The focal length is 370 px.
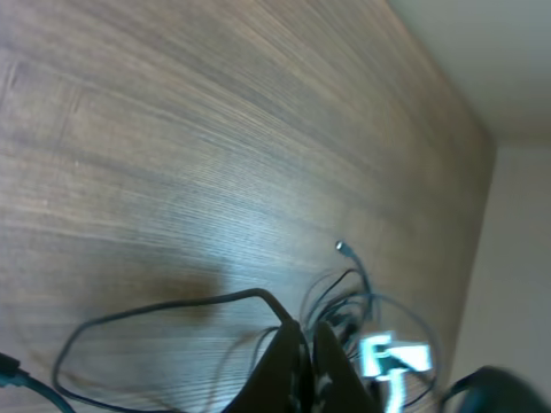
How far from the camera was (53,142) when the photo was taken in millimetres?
265

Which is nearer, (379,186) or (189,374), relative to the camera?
(189,374)

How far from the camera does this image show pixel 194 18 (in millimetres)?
319

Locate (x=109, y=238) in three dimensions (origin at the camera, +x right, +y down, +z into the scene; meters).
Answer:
(-0.126, 0.024, 0.297)

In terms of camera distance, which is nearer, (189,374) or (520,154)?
(189,374)

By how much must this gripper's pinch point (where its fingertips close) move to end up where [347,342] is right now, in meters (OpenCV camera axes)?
(0.098, 0.166, 0.444)

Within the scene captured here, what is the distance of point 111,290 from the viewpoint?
304 mm

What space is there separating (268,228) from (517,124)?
0.669 meters

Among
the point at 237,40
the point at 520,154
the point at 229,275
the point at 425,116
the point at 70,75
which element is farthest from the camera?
the point at 520,154

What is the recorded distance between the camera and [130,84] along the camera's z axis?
0.293 meters

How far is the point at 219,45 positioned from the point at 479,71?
0.496 m

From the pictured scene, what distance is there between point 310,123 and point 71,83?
24.2 centimetres

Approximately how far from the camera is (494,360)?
81.0 cm

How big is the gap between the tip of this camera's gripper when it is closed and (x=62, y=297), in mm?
248

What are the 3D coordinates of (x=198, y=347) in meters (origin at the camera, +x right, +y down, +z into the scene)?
(-0.073, 0.135, 0.364)

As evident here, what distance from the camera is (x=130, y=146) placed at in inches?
11.77

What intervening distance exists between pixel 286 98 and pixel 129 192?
7.50 inches

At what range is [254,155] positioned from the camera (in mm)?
381

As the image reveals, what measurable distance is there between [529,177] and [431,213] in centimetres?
37.5

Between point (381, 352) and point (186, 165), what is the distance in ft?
0.765

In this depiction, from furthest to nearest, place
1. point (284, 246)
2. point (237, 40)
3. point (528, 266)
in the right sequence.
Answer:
point (528, 266) → point (284, 246) → point (237, 40)

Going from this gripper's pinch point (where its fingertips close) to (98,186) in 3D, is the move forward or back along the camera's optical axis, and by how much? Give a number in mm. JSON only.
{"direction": "forward", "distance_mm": 192}

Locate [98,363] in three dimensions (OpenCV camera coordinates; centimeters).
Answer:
(-13.8, 12.3, 30.3)

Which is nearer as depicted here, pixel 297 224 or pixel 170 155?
pixel 170 155

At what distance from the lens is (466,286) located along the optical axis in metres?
0.865

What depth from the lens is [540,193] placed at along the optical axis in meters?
0.823

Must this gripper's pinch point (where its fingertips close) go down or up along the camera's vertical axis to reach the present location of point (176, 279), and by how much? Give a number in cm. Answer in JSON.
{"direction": "down", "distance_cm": 3.1}
